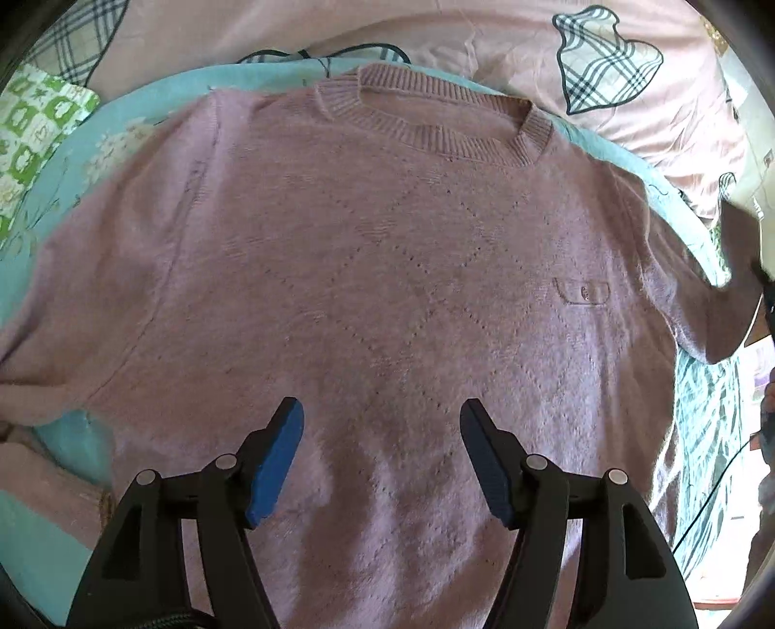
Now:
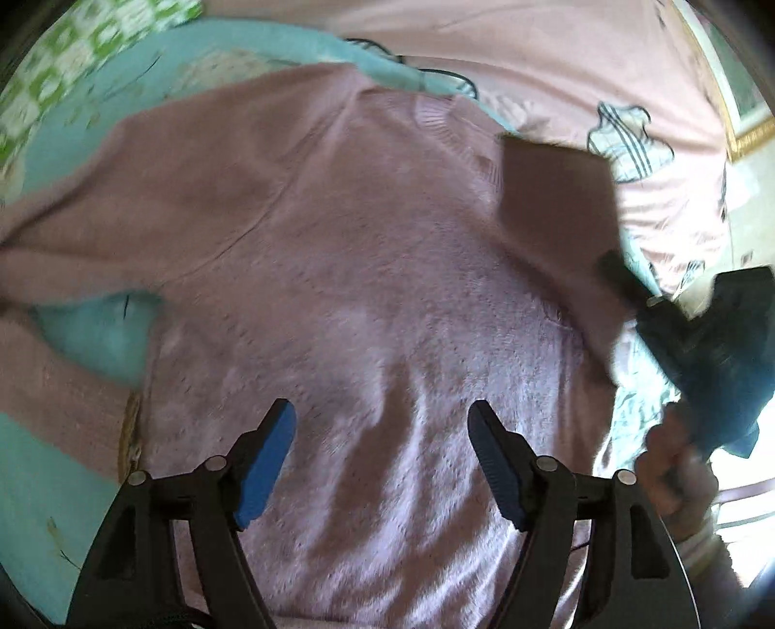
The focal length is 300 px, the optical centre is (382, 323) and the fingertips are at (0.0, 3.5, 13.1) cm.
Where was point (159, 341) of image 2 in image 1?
[113, 444]
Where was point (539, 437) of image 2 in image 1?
[576, 460]
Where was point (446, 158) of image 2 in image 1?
[370, 144]
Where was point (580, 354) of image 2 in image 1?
[623, 334]
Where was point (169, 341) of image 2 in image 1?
[119, 444]
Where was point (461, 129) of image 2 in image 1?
[387, 102]
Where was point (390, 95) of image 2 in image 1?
[283, 100]
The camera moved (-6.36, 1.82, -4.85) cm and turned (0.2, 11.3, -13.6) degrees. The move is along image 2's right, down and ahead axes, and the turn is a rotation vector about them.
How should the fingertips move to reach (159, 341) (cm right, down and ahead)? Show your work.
In image 1: (113, 444)
Lens distortion: too large to triangulate
Estimated depth ~ 12.4 cm
Right of the camera ~ -11.6 cm
Down from the camera ~ 0.9 cm
From the fingertips = (right, down, depth) - fingertips = (-11.6, 0.9, 12.4) - (0.0, 3.5, 13.1) = (-11.6, -2.6, -0.7) cm
Between the fingers? no
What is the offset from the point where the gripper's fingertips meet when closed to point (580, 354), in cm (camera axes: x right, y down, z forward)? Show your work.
In image 1: (623, 334)
Lens distortion: too large to triangulate
Estimated depth ~ 26.6 cm
Right of the camera ~ 20.9 cm
Down from the camera ~ 3.3 cm
From the fingertips = (right, down, depth) - fingertips = (20.9, 3.3, 26.6) - (0.0, 3.5, 13.1) = (20.9, -0.2, 13.5) cm
Between the fingers? no
